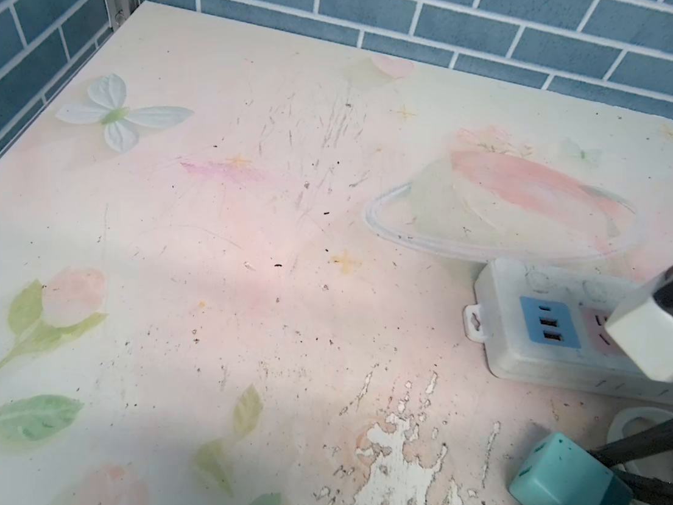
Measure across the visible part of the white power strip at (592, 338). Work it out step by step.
True size ≈ 8.2 cm
Opposite edges: (583, 391), (603, 276)
Size in the image = √((603 - 583)² + (391 - 276)²) = 117 px
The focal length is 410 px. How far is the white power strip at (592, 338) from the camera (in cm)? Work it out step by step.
Depth = focal length · true size / size in the image = 410 · 8.2 / 117 = 28.7 cm
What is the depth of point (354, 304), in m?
0.296
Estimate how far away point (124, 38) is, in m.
0.465
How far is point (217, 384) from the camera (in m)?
0.251
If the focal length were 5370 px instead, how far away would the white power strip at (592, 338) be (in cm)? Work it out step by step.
Depth = focal length · true size / size in the image = 5370 · 8.2 / 117 = 376.4 cm
